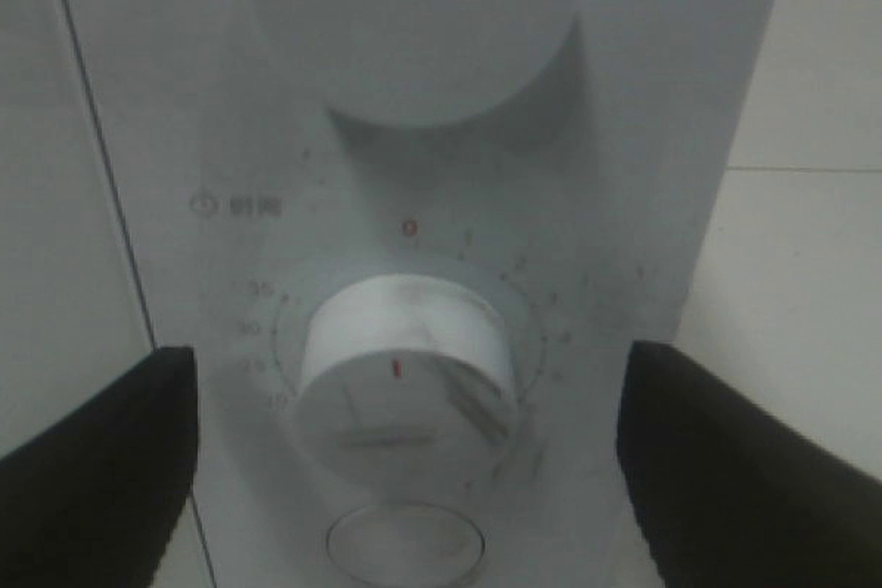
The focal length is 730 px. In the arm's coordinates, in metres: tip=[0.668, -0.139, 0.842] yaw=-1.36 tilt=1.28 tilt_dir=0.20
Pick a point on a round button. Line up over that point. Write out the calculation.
Round button: at (403, 548)
Going straight down, the gripper lands at: (410, 396)
Offset right in the image ≈ 0.002 m
Offset up in the image ≈ 0.009 m (measured parallel to the ground, though from here the point appears below the landing spot)
Image right, in the arm's axes = (cos(yaw), sin(yaw)) = (cos(-1.36), sin(-1.36)) = (0.209, -0.978)
Image up, in the arm's axes = (-sin(yaw), cos(yaw)) = (0.978, 0.209)
Move = offset right * image right + offset up * image up = 0.002 * (0.209, -0.978) + 0.009 * (0.978, 0.209) = (0.009, 0.000) m
Target = tip + move = (0.668, -0.139) + (0.009, 0.000) = (0.677, -0.139) m
Distance to move = sqrt(0.009^2 + 0.000^2) = 0.009 m
Lined up to begin with (within 0.02 m)? 0.009 < 0.02, so yes
